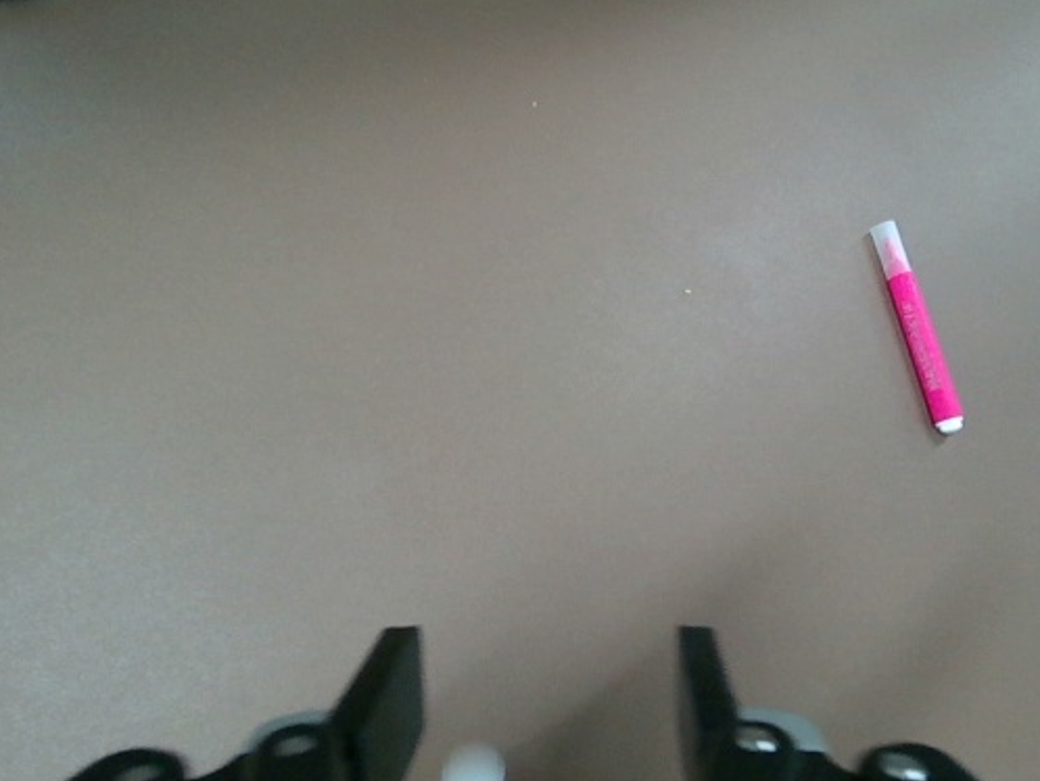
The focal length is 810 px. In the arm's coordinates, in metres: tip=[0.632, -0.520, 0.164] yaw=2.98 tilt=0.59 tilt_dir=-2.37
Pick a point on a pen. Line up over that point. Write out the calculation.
Pen: at (909, 301)
Where the gripper would land: (415, 677)
Offset right in the picture ~ 0.268 m
Offset up in the picture ~ 0.197 m
Picture right, in the arm's axes = (cos(yaw), sin(yaw)) = (cos(2.98), sin(2.98)) = (-0.987, 0.161)
Picture up, in the arm's axes = (-sin(yaw), cos(yaw)) = (-0.161, -0.987)
Move = offset right * picture right + offset up * picture up = 0.268 * (-0.987, 0.161) + 0.197 * (-0.161, -0.987) = (-0.296, -0.151) m
Target = tip + move = (0.632, -0.520) + (-0.296, -0.151) = (0.336, -0.671) m
Distance to move = sqrt((-0.296)**2 + (-0.151)**2) = 0.332 m
Lined up to begin with (within 0.02 m)? 0.332 >= 0.02, so no
